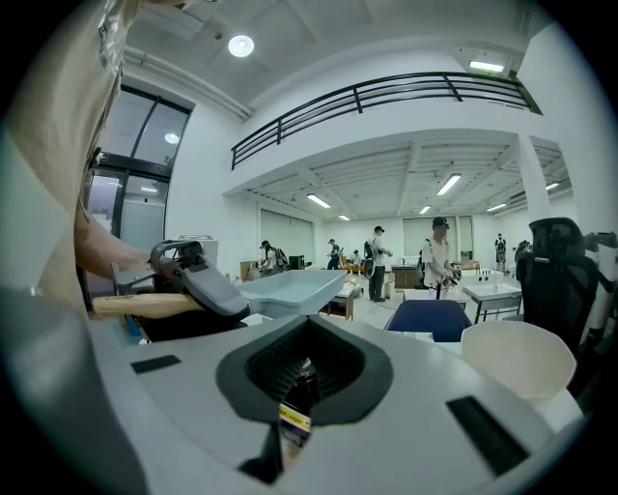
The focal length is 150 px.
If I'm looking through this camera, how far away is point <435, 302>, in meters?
0.512 m.
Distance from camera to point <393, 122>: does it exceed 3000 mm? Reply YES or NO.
NO.
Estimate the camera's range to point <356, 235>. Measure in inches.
225.0 in.
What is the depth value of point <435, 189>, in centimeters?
306.8 cm.
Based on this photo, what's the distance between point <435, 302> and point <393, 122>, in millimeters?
1929 mm.
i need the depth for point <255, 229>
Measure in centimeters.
387.4 cm.
